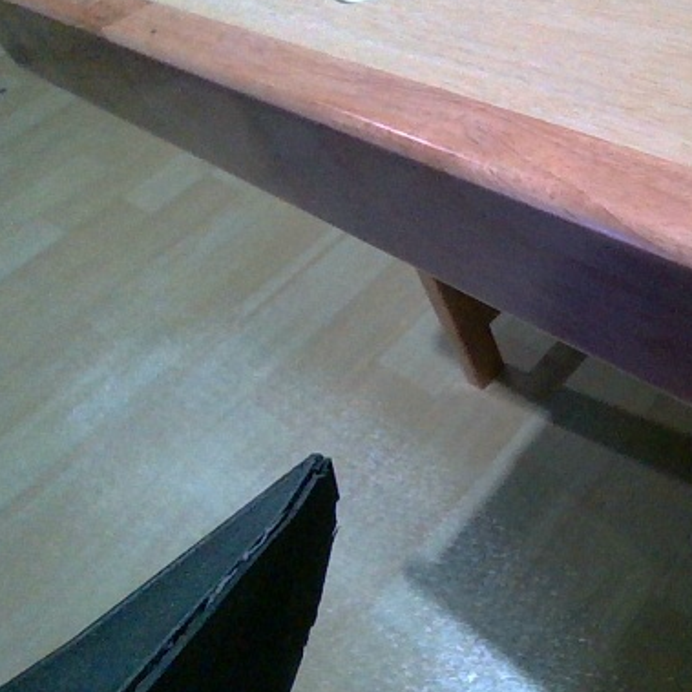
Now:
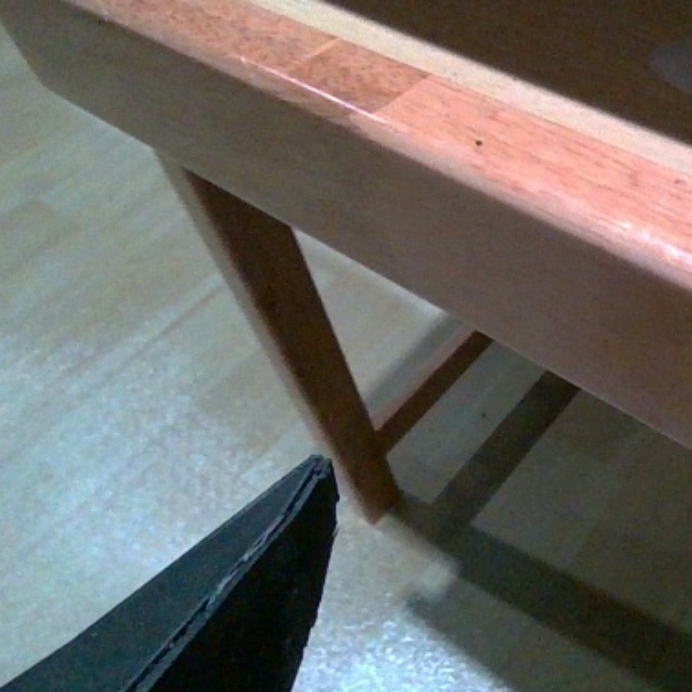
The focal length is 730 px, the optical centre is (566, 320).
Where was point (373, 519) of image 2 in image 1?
[482, 385]
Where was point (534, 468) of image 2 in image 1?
hidden
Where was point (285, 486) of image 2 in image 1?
on the gripper
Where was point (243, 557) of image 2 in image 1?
on the gripper
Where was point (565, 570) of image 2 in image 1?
[641, 417]
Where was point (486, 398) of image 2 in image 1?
hidden
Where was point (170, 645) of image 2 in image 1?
on the gripper
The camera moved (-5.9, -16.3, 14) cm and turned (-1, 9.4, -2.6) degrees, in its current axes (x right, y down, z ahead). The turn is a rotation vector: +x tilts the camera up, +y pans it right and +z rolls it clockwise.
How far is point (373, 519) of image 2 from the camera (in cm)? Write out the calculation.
Same point in image 1: (482, 385)
Lens distortion: small
Corrected for the turn = (482, 385) rotated by (1, -9.4, 2.6) degrees = (355, 367)
Shift in y = 367 − 519 = -152 px
Pixels from centre = 367 − 320 = 47 px
Depth = (focal length × move down − pixels from centre × move ahead) / shift = (730 × (-16.3) − 47 × 14) / (-152) = (-11899 − 658) / (-152) = -12557 / (-152) = 82.6 cm
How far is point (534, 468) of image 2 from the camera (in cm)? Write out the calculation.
Same point in image 1: hidden, so can't triangulate
Depth ≈ 86.2 cm
